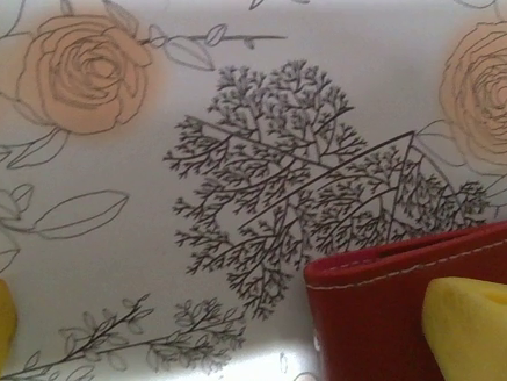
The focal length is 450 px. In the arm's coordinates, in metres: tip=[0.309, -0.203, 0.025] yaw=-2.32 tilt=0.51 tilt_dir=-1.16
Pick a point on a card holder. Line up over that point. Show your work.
Card holder: pixel (364, 293)
Where the gripper would land: (223, 280)
Gap right in the image ~ 0.030 m
Gap up in the image ~ -0.002 m
Image right, in the arm's axes = (cos(yaw), sin(yaw)) = (cos(-2.32), sin(-2.32)) = (-0.681, -0.732)
Image up, in the arm's axes = (-sin(yaw), cos(yaw)) = (0.732, -0.681)
Move = gap right * image right + gap up * image up = 0.030 * (-0.681, -0.732) + (-0.002) * (0.732, -0.681) = (-0.022, -0.021) m
Goal = tip + move = (0.309, -0.203) + (-0.022, -0.021) = (0.287, -0.224) m
Distance to move = sqrt((-0.022)**2 + (-0.021)**2) = 0.030 m
Already lined up (within 0.02 m)? 0.030 >= 0.02, so no
